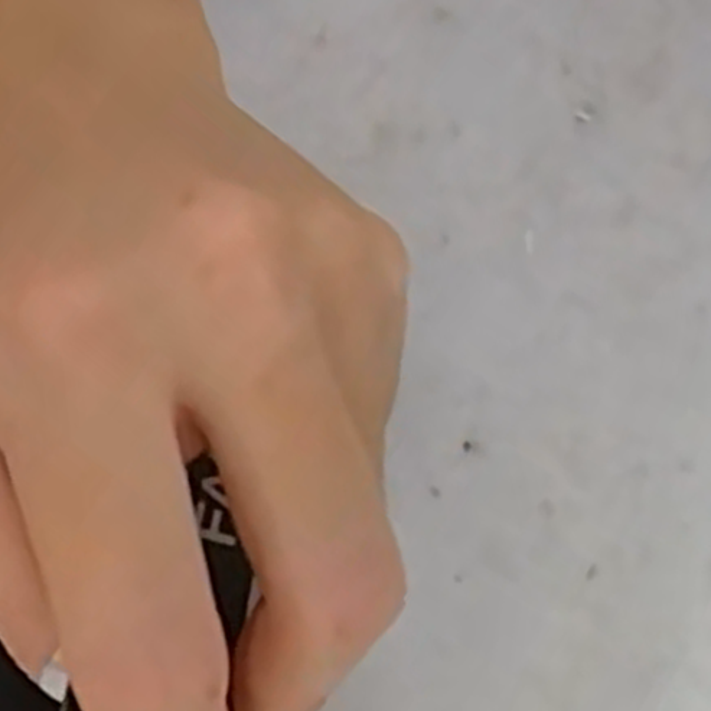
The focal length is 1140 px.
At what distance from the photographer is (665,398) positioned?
0.220 metres

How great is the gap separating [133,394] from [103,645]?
26 millimetres

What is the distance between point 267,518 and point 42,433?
1.05 inches

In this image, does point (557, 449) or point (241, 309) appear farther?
point (557, 449)

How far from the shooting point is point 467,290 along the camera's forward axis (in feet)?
0.741

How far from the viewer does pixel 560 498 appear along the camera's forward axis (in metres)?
0.209

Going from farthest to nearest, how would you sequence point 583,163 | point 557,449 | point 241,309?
point 583,163 > point 557,449 > point 241,309

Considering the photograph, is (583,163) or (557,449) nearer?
(557,449)

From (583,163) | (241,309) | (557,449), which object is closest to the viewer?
(241,309)

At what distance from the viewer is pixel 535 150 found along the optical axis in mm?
245

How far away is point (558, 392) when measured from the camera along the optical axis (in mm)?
219

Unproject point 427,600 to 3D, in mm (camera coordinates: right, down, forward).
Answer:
(12, 41, 199)

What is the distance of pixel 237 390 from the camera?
0.128m

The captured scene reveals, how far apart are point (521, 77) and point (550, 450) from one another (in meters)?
0.087

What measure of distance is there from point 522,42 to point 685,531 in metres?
0.112

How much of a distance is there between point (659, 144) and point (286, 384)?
14.6cm

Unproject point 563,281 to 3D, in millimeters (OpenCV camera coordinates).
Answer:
(41, -15, 229)

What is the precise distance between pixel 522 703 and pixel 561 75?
5.27 inches

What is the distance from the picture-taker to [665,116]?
25.0 cm

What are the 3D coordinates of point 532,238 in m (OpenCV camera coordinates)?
(0.036, -0.024, 0.234)

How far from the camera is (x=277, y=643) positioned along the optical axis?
13.7 centimetres

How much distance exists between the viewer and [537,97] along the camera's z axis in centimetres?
24.9

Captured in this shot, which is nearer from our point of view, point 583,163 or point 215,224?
point 215,224
